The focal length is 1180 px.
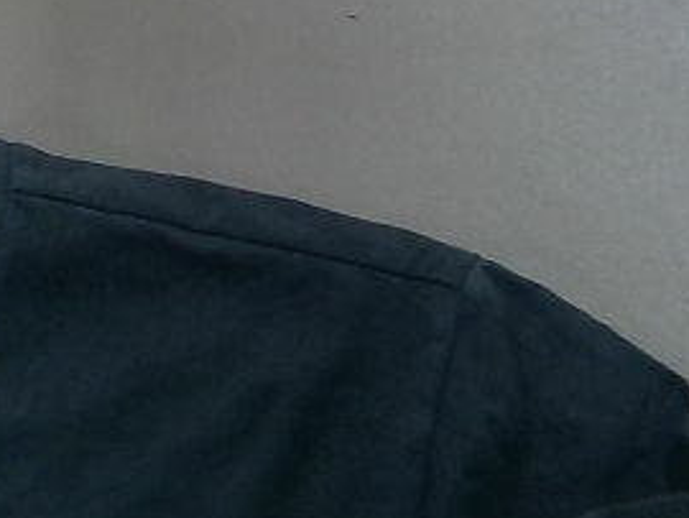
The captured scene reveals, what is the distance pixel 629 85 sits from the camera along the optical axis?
31.8 centimetres

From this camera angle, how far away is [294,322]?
0.301 m

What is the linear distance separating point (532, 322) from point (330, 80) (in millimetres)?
91

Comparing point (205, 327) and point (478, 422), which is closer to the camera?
point (478, 422)

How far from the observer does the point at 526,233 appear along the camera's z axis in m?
0.307

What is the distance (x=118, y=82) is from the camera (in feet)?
1.116

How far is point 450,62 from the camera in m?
0.328

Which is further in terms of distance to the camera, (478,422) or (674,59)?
(674,59)

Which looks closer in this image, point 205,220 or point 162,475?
point 162,475

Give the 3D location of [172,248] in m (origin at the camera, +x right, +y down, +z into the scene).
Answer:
(-0.046, -0.003, 0.311)

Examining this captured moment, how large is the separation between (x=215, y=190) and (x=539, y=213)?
0.086 metres

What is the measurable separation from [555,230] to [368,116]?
6.0 cm

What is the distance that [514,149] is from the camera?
316 millimetres

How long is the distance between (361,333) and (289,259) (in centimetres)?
2.8

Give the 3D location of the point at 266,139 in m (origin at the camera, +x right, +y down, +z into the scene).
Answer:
(-0.022, -0.034, 0.327)

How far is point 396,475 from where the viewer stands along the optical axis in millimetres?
282

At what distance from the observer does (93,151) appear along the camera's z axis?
0.333 meters

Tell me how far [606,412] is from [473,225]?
0.191 feet

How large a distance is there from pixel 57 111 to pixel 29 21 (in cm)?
3.4

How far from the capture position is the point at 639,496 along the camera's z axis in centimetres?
27.7

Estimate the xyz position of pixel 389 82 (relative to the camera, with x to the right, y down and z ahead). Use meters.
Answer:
(0.012, -0.049, 0.328)
